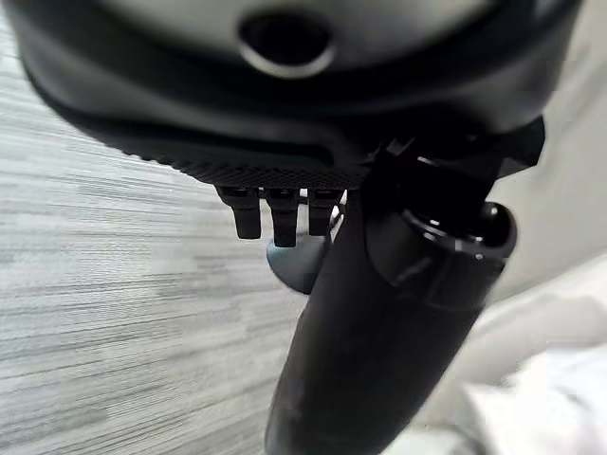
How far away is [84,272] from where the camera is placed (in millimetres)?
560

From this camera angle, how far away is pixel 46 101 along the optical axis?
0.057 metres

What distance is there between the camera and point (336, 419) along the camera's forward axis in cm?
9.7

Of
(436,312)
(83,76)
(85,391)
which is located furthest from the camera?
(85,391)

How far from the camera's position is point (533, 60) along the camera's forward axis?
5.0cm

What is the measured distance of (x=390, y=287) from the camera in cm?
7.3

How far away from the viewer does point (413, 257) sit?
67 mm

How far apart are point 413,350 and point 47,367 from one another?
2.017 feet

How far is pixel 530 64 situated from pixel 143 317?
658 mm

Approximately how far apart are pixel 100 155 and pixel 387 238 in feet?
2.935

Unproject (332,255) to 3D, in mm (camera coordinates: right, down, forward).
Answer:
(5, 5, 86)

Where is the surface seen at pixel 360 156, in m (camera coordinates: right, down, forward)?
(0.010, -0.019, 0.067)

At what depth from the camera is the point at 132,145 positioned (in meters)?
0.063

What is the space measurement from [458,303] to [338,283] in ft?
0.102

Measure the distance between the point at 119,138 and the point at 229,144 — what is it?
0.076 ft

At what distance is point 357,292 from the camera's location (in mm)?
78

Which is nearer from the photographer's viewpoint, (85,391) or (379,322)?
(379,322)

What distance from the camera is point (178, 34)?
0.146 feet

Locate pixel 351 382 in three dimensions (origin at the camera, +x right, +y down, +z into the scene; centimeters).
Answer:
(1.1, 4.4, 8.8)

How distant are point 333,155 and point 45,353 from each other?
0.628 metres

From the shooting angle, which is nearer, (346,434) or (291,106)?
(291,106)

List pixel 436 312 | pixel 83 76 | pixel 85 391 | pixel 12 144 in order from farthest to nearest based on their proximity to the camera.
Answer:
pixel 12 144
pixel 85 391
pixel 436 312
pixel 83 76

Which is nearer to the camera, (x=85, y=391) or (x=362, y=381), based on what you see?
(x=362, y=381)
